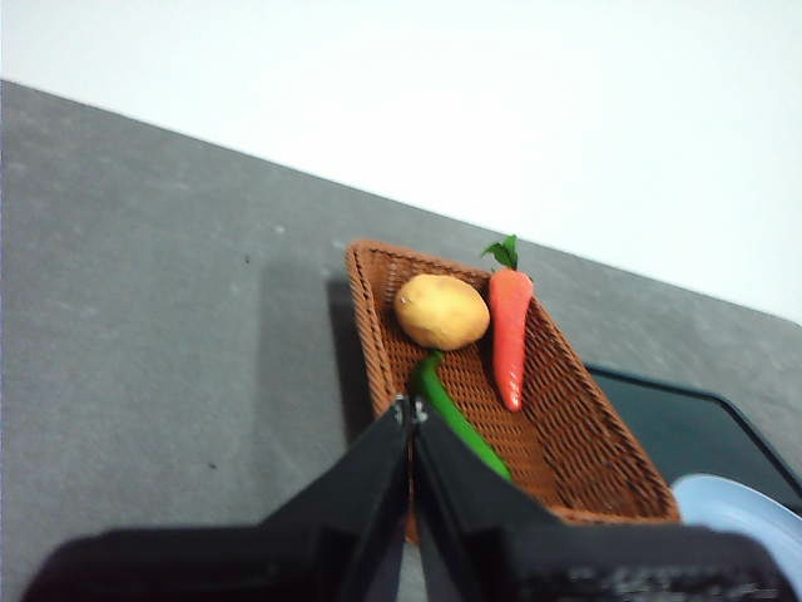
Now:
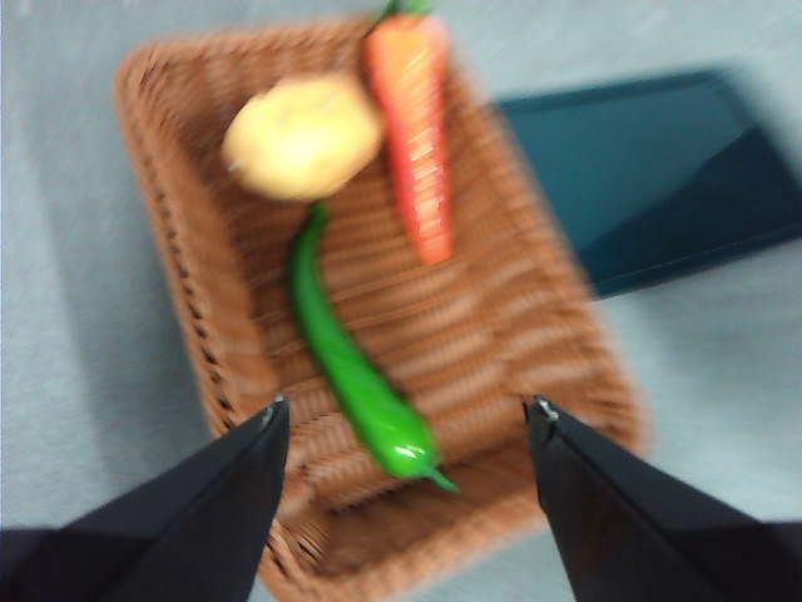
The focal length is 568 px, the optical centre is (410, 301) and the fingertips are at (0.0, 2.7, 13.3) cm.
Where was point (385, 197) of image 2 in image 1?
[481, 370]
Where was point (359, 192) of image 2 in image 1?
[463, 361]
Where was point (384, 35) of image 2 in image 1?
[502, 275]
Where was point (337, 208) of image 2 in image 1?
[449, 364]
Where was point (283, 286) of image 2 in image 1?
[409, 385]
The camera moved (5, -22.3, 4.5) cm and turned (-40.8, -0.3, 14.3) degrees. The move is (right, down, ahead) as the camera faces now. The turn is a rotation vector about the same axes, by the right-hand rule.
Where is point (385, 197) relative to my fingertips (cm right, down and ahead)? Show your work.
Match in image 1: (481, 370)
Lens distortion: small
Corrected for the turn = (481, 370) rotated by (40.8, 0.3, -14.3) degrees = (458, -103)
Shift in y = -103 − 197 = -300 px
Pixels from centre = -103 − 301 = -404 px
Depth = (focal length × move down − pixels from centre × move ahead) / shift = (568 × (-22.3) − (-404) × 4.5) / (-300) = (-12666.4 − (-1818)) / (-300) = -10848.4 / (-300) = 36.2 cm
Right of the camera = (x − centre x) × depth / focal length = (385 − 410) × 36.2 / 568 = -1.6 cm
Down from the camera = (y − centre y) × depth / focal length = (197 − 301) × 36.2 / 568 = -6.6 cm
From the fingertips = (right, down, depth) − fingertips = (-1.6, -6.6, 36.2) − (0.0, 2.7, 13.3) = (-1.6, -9.3, 22.9) cm
Between the fingers? no
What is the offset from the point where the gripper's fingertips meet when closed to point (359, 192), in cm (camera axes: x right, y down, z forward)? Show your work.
Match in image 1: (463, 361)
Lens distortion: small
Corrected for the turn = (463, 361) rotated by (40.8, 0.3, -14.3) degrees = (434, -109)
Shift in y = -109 − 192 = -301 px
Pixels from centre = -109 − 301 = -410 px
Depth = (focal length × move down − pixels from centre × move ahead) / shift = (568 × (-22.3) − (-410) × 4.5) / (-301) = (-12666.4 − (-1845)) / (-301) = -10821.4 / (-301) = 36.0 cm
Right of the camera = (x − centre x) × depth / focal length = (359 − 410) × 36.0 / 568 = -3.2 cm
Down from the camera = (y − centre y) × depth / focal length = (192 − 301) × 36.0 / 568 = -6.9 cm
From the fingertips = (right, down, depth) − fingertips = (-3.2, -6.9, 36.0) − (0.0, 2.7, 13.3) = (-3.2, -9.6, 22.7) cm
Between the fingers? no
